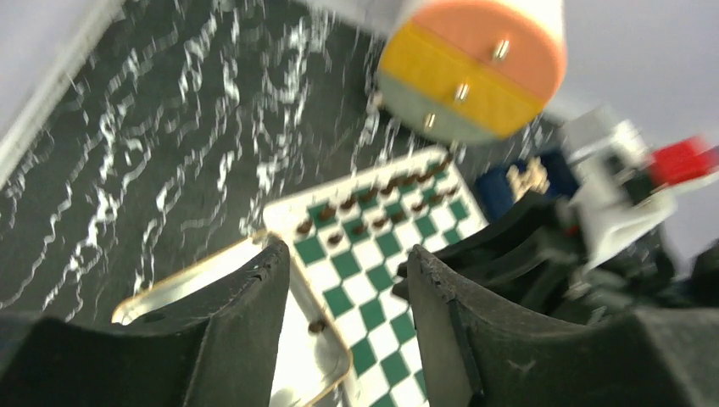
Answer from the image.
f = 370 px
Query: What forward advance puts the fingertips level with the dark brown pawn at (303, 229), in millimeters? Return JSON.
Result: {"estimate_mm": 203}
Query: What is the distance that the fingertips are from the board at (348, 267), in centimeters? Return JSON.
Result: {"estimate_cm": 34.8}
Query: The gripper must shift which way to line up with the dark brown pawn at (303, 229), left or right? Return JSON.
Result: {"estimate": "left"}
